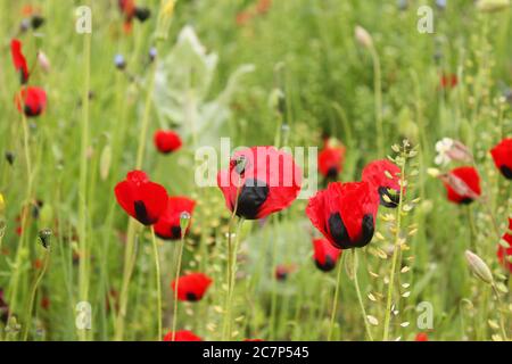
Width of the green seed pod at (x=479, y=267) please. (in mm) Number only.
10
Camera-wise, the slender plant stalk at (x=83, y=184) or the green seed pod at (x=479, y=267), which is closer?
green seed pod
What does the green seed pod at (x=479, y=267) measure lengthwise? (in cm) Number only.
3.0
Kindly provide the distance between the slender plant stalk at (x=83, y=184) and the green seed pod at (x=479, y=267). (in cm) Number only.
36.1
